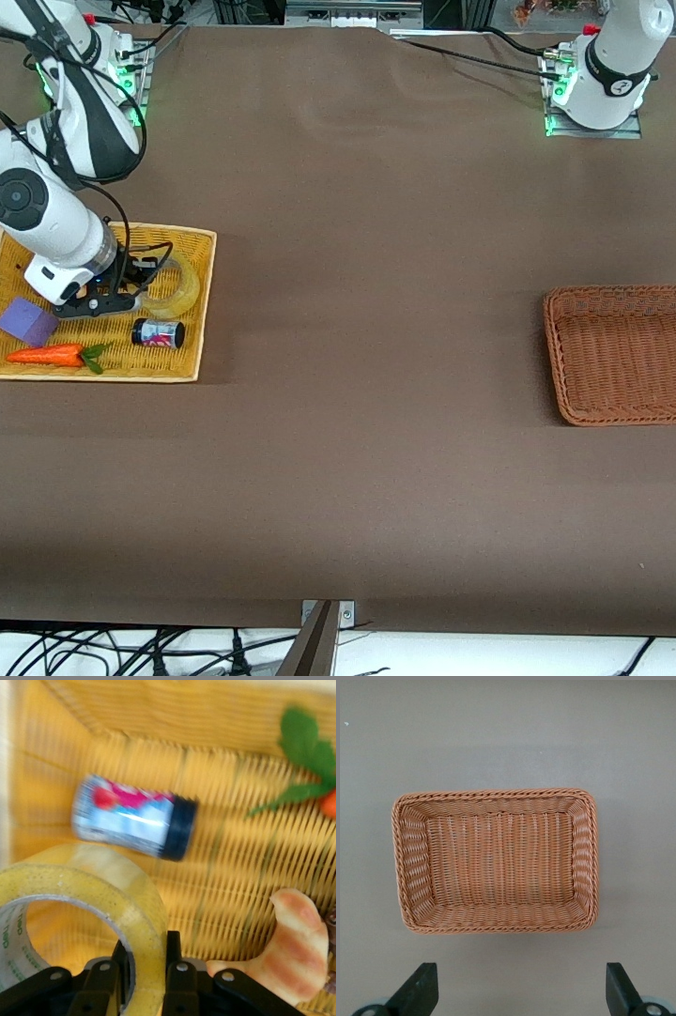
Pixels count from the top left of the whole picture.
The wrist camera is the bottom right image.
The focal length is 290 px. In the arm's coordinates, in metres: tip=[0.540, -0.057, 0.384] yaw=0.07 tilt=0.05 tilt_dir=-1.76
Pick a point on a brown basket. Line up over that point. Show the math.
Brown basket: at (406, 866)
Going straight down, the gripper lands at: (538, 864)
Offset right in the picture ≈ -0.228 m
Offset up in the picture ≈ 0.011 m
Picture right, in the arm's axes = (cos(yaw), sin(yaw)) = (cos(0.07), sin(0.07)) = (0.998, 0.070)
Picture up, in the arm's axes = (-sin(yaw), cos(yaw)) = (-0.070, 0.998)
Move = offset right × picture right + offset up × picture up = -0.228 × (0.998, 0.070) + 0.011 × (-0.070, 0.998) = (-0.228, -0.005) m
Goal = tip + move = (0.540, -0.057) + (-0.228, -0.005) = (0.312, -0.062) m
Distance to move = √((-0.228)² + (-0.005)²) = 0.228 m
Lined up before moving (within 0.02 m)? 0.228 ≥ 0.02, so no
